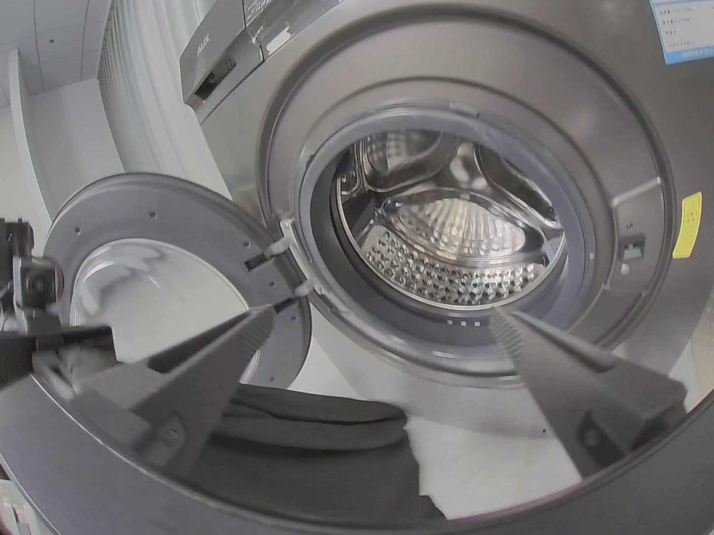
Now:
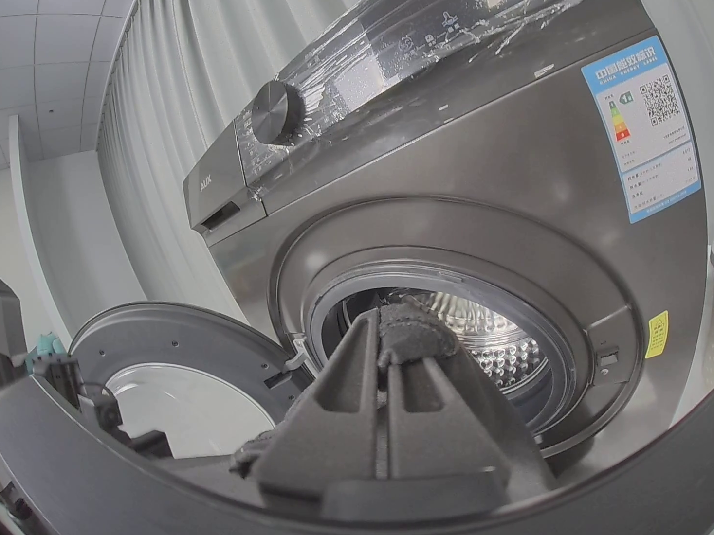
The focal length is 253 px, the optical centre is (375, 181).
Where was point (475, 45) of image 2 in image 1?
out of view
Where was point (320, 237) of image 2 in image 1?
[320, 80]
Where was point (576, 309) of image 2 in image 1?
[603, 171]
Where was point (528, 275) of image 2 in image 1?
[552, 116]
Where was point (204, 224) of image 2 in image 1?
[197, 93]
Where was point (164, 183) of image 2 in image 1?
[165, 100]
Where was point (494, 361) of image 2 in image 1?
[486, 281]
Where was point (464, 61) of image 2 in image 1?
out of view
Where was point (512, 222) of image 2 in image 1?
[537, 43]
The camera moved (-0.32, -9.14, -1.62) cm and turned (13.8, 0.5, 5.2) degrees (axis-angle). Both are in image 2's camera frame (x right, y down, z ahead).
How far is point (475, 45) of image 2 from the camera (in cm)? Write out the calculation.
Same point in image 1: out of view, so can't triangulate
Depth ≈ 13.7 cm
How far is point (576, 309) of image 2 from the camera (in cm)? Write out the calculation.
Same point in image 1: (603, 171)
Lens distortion: too large to triangulate
Depth ≈ 15.8 cm
